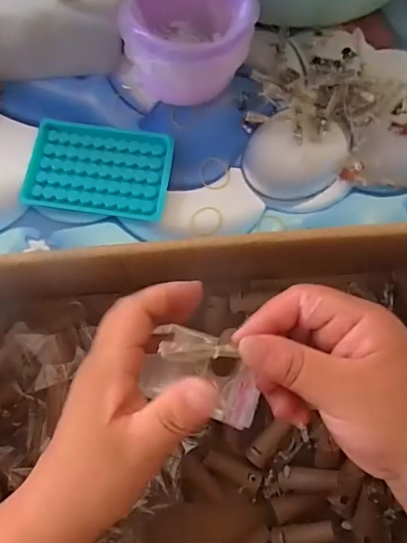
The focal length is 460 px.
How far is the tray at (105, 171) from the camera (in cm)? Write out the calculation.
Opposite edges: (29, 162), (168, 181)
Real size ≈ 13.6 cm
Size in the image = √((168 − 29)² + (181 − 162)²) = 140 px
Distance from the camera = focal length × real size ÷ size in the image = 460 × 13.6 ÷ 140 = 44.7 cm
